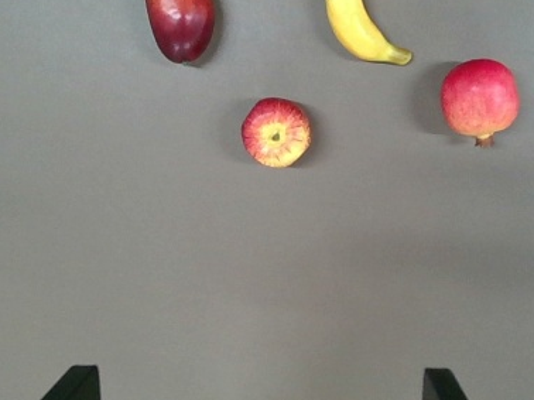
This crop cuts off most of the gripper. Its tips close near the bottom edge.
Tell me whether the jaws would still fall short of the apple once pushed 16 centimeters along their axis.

Yep

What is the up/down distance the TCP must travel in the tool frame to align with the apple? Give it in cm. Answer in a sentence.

The up/down move of the end effector in its own frame that lines it up with the apple is 8.6 centimeters up.

